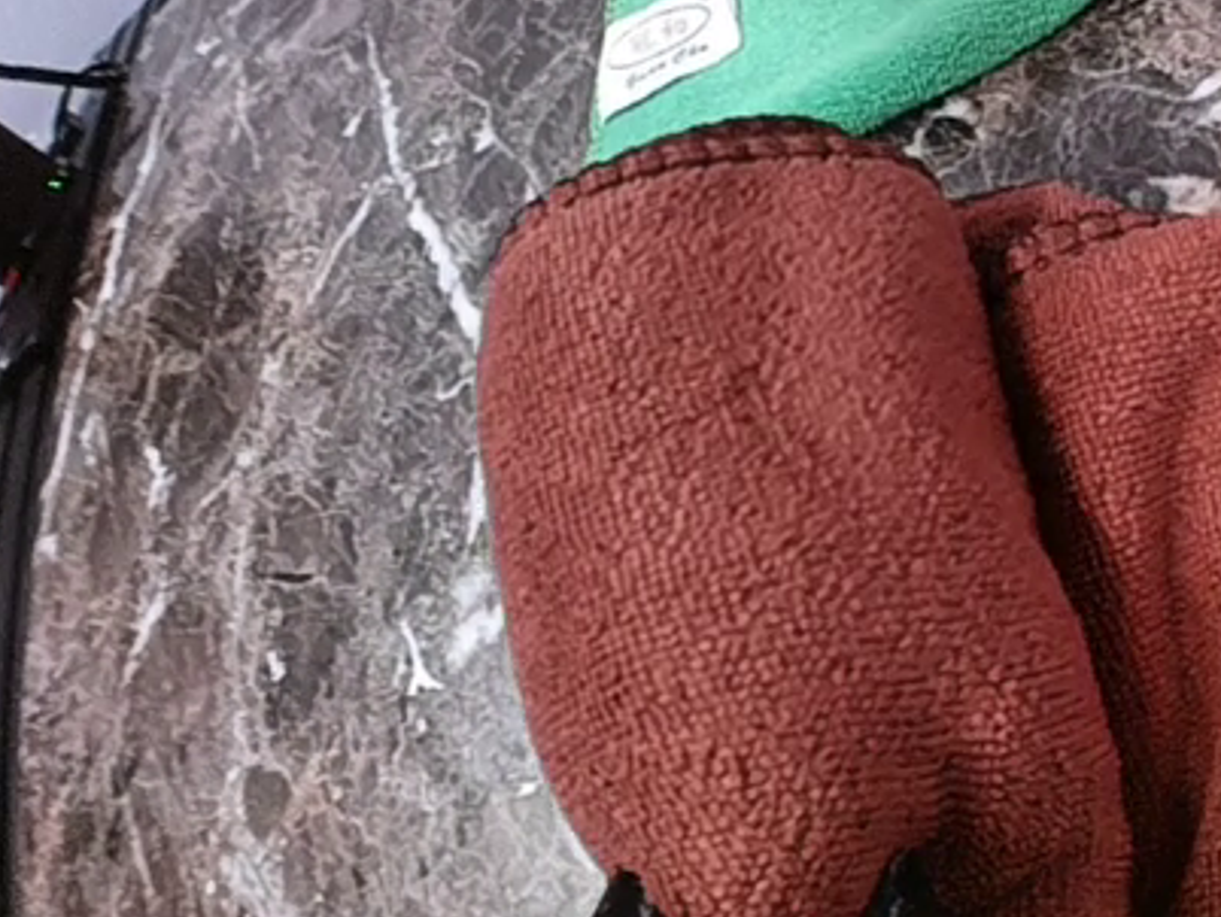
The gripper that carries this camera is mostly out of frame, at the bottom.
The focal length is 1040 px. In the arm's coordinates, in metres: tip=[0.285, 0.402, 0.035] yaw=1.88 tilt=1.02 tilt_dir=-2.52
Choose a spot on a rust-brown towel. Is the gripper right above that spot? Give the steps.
Rust-brown towel: at (1012, 657)
Spot straight below the gripper: (767, 900)
Gap right in the picture ≈ 0.028 m
Gap up in the picture ≈ 0.022 m
Picture right, in the arm's axes = (cos(yaw), sin(yaw)) = (cos(1.88), sin(1.88)) = (-0.304, 0.953)
Picture up, in the arm's axes = (-sin(yaw), cos(yaw)) = (-0.953, -0.304)
Move = gap right × picture right + gap up × picture up = 0.028 × (-0.304, 0.953) + 0.022 × (-0.953, -0.304) = (-0.029, 0.020) m
New position = tip + move = (0.285, 0.402) + (-0.029, 0.020) = (0.256, 0.422) m
Length of the move = √((-0.029)² + 0.020²) = 0.035 m
Lined up (within 0.02 m)? 0.035 ≥ 0.02, so no
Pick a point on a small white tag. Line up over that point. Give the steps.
Small white tag: at (681, 34)
Spot straight below the gripper: (767, 900)
Gap right in the picture ≈ -0.035 m
Gap up in the picture ≈ 0.164 m
Picture right, in the arm's axes = (cos(yaw), sin(yaw)) = (cos(1.88), sin(1.88)) = (-0.304, 0.953)
Picture up, in the arm's axes = (-sin(yaw), cos(yaw)) = (-0.953, -0.304)
Move = gap right × picture right + gap up × picture up = -0.035 × (-0.304, 0.953) + 0.164 × (-0.953, -0.304) = (-0.146, -0.083) m
New position = tip + move = (0.285, 0.402) + (-0.146, -0.083) = (0.139, 0.319) m
Length of the move = √((-0.146)² + (-0.083)²) = 0.168 m
Lined up already (within 0.02 m)? 0.168 ≥ 0.02, so no
